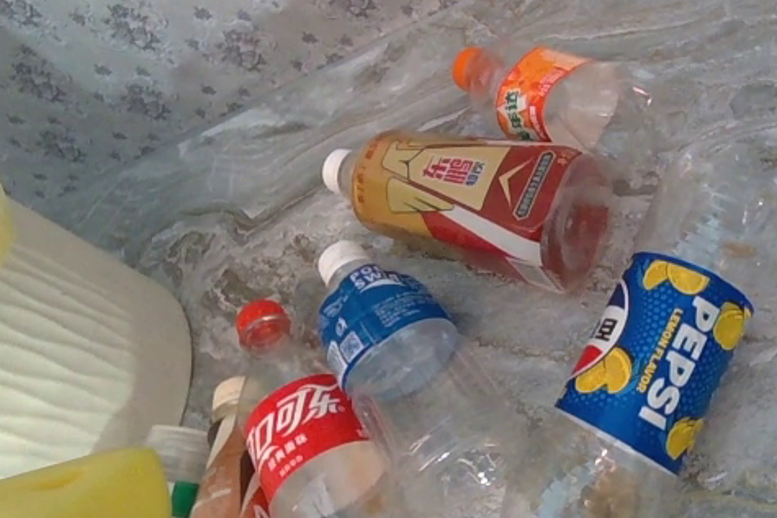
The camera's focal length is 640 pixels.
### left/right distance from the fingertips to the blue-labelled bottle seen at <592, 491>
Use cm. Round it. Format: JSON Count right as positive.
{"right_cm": 5}

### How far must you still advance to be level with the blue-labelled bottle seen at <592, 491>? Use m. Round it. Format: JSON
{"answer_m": 0.11}

